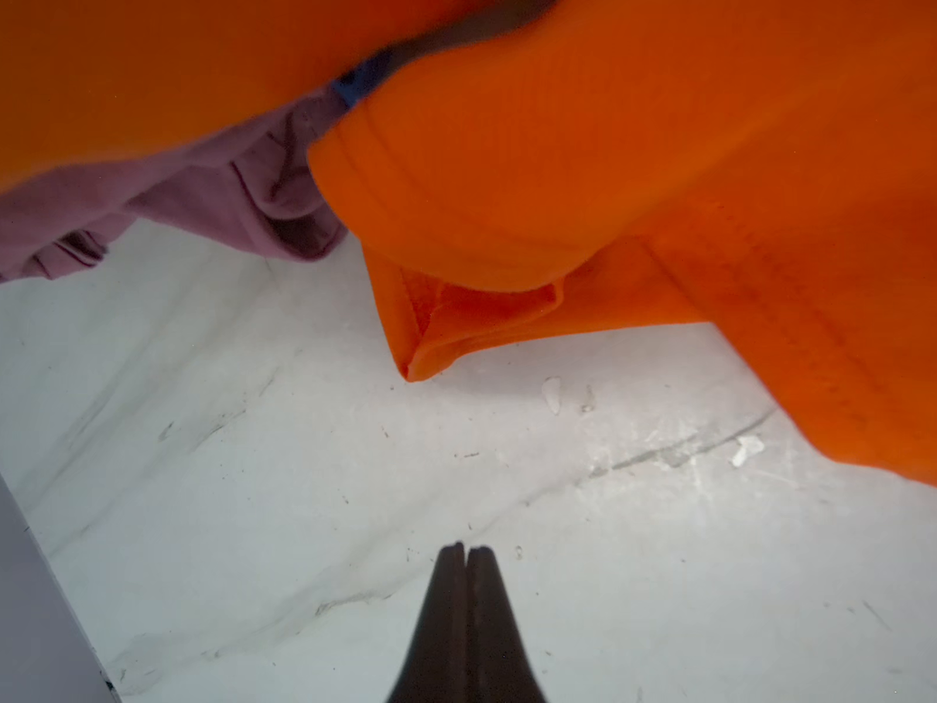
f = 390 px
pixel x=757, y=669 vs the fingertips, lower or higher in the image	lower
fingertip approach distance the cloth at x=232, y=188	5.3 cm
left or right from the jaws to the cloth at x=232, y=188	left
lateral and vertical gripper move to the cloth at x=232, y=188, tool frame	left: 6.6 cm, up: 7.5 cm
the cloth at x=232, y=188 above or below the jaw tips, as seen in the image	above
